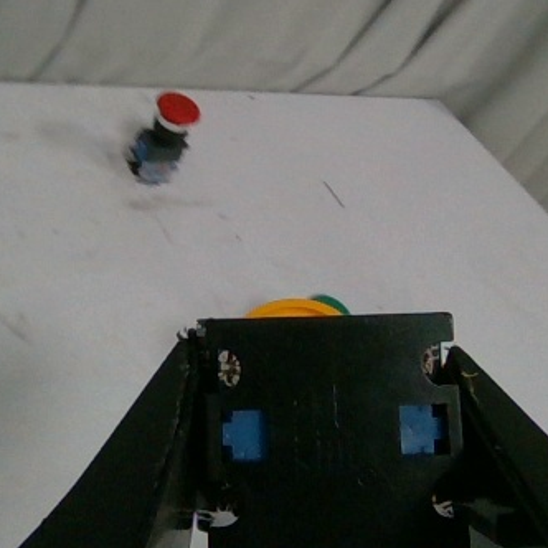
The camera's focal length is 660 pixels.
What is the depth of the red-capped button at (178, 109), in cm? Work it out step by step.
Real size ~ 3.7 cm
Edge pixels: (157, 99), (199, 119)
Size in the image = sqrt((199 - 157)**2 + (119 - 99)**2) = 47 px
Depth = focal length * real size / size in the image = 660 * 3.7 / 47 = 52.0 cm
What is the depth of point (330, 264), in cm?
60.2
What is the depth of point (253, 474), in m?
0.081
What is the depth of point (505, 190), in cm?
86.7
